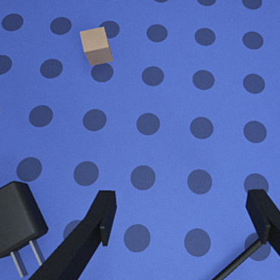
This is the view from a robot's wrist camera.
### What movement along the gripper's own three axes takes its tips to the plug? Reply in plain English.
It needs 0.108 m left, 0.022 m down and 0.006 m forward.

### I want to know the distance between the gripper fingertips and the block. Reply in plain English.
Estimated at 0.133 m.

